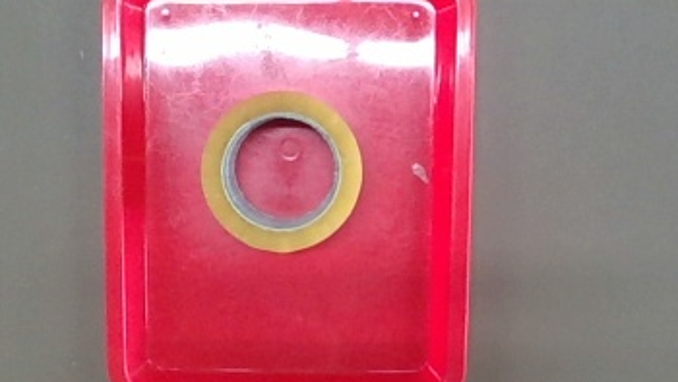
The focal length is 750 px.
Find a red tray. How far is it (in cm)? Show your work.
Location: (262, 299)
Edge pixels: (105, 185), (469, 185)
Span in the image = 469 - 105 = 364 px
Physical span ≈ 26.4 cm
Depth = focal length · physical span / span in the image = 750 · 26.4 / 364 = 54.4 cm
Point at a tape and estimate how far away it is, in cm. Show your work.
Location: (272, 233)
Edge pixels: (281, 92), (281, 253)
Span in the image = 253 - 92 = 161 px
Physical span ≈ 11.1 cm
Depth = focal length · physical span / span in the image = 750 · 11.1 / 161 = 51.7 cm
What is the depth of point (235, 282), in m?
0.574
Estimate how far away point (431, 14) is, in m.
0.555
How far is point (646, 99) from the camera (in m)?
0.565
